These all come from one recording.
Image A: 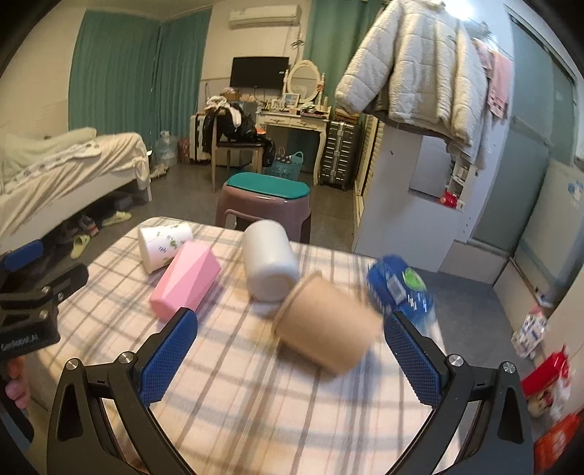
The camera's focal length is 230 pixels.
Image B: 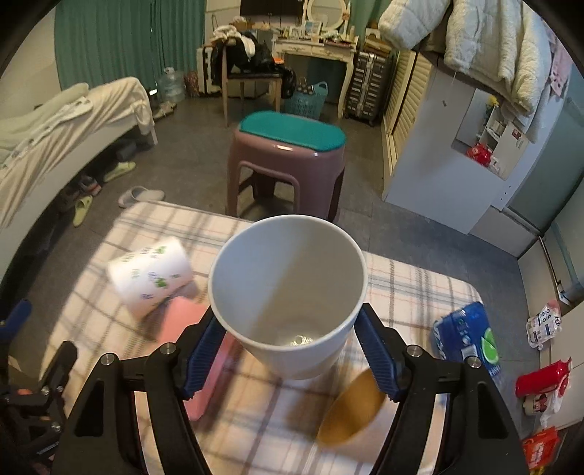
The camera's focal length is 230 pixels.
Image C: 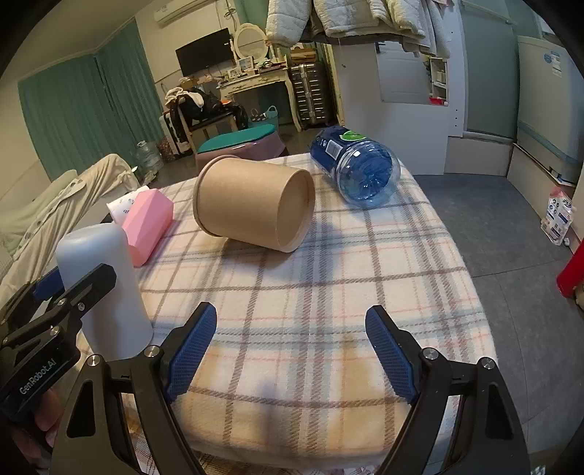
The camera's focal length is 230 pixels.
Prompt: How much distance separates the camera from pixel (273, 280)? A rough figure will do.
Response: 7 inches

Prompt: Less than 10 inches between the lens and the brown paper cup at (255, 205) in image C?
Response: yes

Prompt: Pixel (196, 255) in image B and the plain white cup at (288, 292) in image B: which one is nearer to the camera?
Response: the plain white cup at (288, 292) in image B

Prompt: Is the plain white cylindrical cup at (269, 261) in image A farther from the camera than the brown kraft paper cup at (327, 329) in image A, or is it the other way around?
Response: the plain white cylindrical cup

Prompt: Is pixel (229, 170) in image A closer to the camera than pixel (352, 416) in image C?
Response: no

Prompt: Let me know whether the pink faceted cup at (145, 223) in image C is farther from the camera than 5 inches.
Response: yes

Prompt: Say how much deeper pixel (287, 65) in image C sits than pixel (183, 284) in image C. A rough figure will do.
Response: 59 inches

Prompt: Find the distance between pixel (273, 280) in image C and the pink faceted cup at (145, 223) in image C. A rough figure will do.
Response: 7 inches

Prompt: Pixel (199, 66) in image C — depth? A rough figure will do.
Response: 74 inches

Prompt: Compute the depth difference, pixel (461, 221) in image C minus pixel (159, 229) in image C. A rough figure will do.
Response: 23 inches

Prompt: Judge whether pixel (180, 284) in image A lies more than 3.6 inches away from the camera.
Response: yes

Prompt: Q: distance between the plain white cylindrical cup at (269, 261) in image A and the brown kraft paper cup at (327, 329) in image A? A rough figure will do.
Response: 4 inches

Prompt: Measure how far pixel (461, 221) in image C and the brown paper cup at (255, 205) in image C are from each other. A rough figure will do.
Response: 42 inches

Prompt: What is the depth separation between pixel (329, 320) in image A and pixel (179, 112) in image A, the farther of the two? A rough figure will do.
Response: 96 inches

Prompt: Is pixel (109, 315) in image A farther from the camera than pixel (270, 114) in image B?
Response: no

